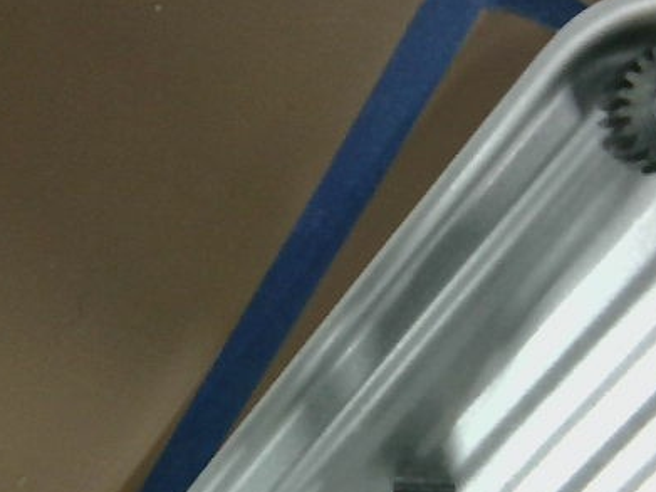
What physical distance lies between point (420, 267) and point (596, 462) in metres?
0.06

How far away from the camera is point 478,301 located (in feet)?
0.50

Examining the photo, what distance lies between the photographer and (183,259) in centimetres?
15.6

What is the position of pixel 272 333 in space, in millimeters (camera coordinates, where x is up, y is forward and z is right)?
(-18, 158, -11)

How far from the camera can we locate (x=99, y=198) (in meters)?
0.15

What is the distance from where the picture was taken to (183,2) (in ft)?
0.47

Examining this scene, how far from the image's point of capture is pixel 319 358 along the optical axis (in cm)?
15.7

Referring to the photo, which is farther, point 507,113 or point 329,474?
point 329,474

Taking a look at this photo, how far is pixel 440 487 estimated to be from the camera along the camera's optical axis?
152mm

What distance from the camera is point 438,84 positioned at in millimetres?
145

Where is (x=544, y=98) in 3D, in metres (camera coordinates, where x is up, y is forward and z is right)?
(0.026, 0.140, 0.039)

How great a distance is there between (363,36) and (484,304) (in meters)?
0.06

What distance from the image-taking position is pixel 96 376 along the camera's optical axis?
0.16 meters

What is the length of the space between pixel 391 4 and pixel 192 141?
0.147ft

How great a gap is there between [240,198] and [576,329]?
7.1 cm

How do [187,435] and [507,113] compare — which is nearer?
[507,113]

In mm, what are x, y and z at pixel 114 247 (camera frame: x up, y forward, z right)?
(0, 156, -42)

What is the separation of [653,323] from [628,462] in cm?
3.1

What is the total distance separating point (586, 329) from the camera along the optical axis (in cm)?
15.2

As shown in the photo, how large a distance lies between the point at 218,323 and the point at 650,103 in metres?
0.09
